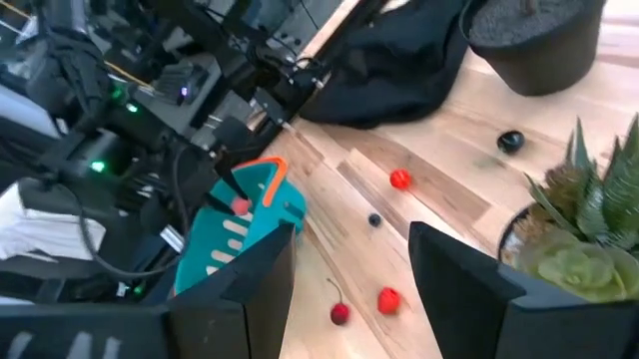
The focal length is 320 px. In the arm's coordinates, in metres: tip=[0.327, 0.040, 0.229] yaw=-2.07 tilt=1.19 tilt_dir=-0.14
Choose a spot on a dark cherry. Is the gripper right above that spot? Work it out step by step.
Dark cherry: pixel (511, 141)
Going straight down, the gripper lands at: (543, 351)
Error right in the image ≈ 0.048 m, ignoring height (the point only appears left of the landing spot because of the viewpoint)
Error up in the image ≈ 0.183 m
Image right, in the arm's axes = (cos(yaw), sin(yaw)) = (cos(-2.07), sin(-2.07)) = (-0.479, -0.878)
Image up, in the arm's axes = (-sin(yaw), cos(yaw)) = (0.878, -0.479)
Move = error right * image right + error up * image up = 0.048 * (-0.479, -0.878) + 0.183 * (0.878, -0.479) = (0.138, -0.130) m
New position = tip + move = (0.327, 0.040) + (0.138, -0.130) = (0.465, -0.090) m
Length of the move = sqrt(0.138^2 + (-0.130)^2) = 0.190 m
Lined up (within 0.02 m)? 0.190 >= 0.02, so no
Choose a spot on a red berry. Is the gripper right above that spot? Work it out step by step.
Red berry: pixel (389, 299)
Going straight down, the gripper lands at: (543, 351)
Error right in the image ≈ -0.116 m
Error up in the image ≈ 0.062 m
Image right, in the arm's axes = (cos(yaw), sin(yaw)) = (cos(-2.07), sin(-2.07)) = (-0.479, -0.878)
Image up, in the arm's axes = (-sin(yaw), cos(yaw)) = (0.878, -0.479)
Move = error right * image right + error up * image up = -0.116 * (-0.479, -0.878) + 0.062 * (0.878, -0.479) = (0.110, 0.072) m
New position = tip + move = (0.327, 0.040) + (0.110, 0.072) = (0.437, 0.112) m
Length of the move = sqrt(0.110^2 + 0.072^2) = 0.131 m
Lined up (within 0.02 m)? 0.131 >= 0.02, so no
